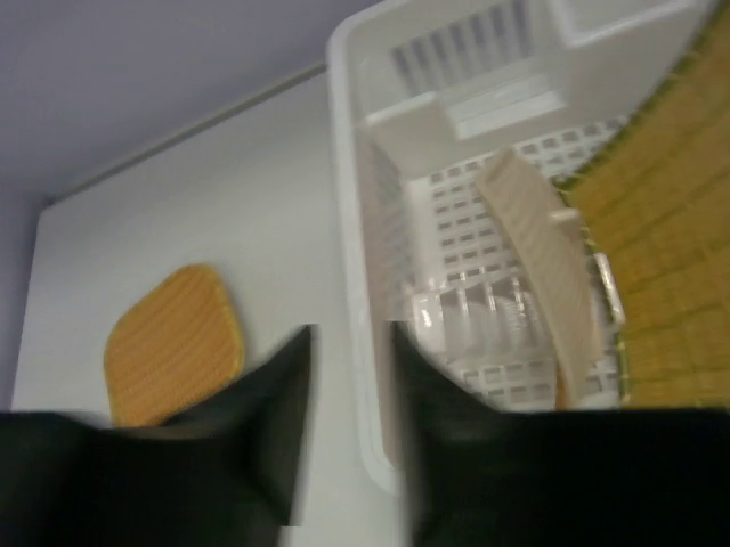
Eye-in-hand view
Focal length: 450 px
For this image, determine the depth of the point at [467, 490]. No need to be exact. 2 inches
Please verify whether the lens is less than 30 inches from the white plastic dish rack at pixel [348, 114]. yes
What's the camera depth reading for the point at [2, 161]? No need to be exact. 29 inches
